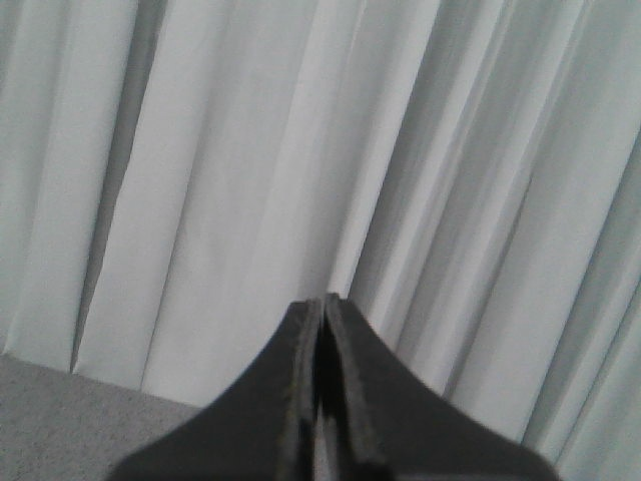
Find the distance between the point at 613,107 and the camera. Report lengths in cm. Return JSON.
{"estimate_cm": 68.4}
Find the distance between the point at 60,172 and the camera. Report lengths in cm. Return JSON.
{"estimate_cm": 59.7}
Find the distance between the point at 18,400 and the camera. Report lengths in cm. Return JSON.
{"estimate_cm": 55.2}
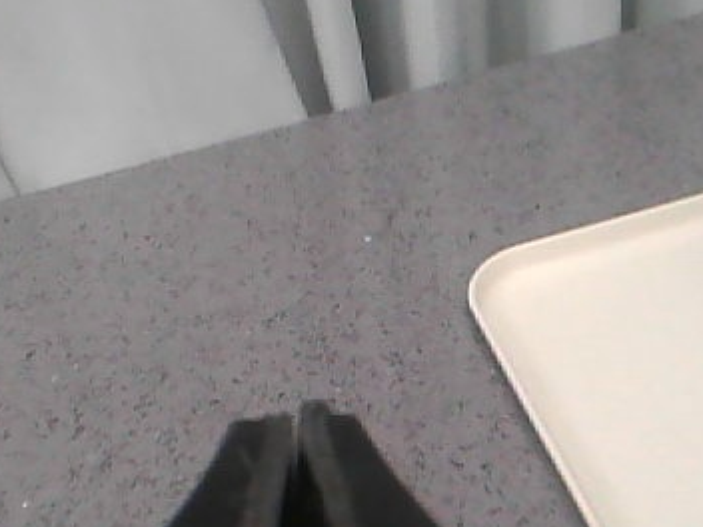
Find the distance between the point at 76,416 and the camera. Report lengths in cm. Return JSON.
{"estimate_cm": 44.1}
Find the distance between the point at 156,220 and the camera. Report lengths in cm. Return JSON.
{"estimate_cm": 55.9}
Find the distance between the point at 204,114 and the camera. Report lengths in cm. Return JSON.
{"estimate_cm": 60.6}
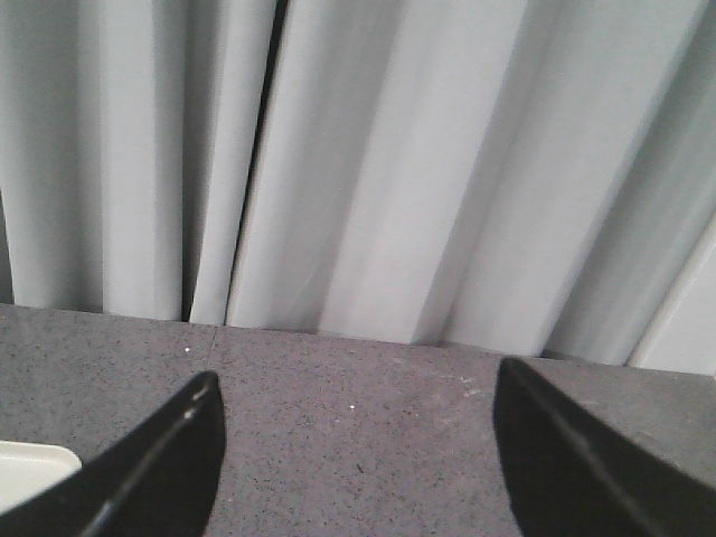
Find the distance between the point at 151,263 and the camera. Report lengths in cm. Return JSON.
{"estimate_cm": 61.1}
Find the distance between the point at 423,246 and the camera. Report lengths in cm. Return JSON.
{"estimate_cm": 63.5}
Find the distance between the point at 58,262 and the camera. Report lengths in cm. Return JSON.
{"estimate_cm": 63.1}
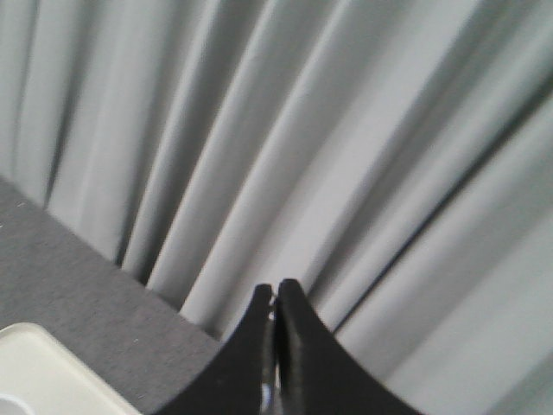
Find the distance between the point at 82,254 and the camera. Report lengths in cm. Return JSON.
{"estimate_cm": 80.0}
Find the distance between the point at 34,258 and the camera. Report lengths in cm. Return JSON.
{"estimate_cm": 74.9}
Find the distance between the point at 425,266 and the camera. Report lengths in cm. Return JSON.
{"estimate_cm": 58.5}
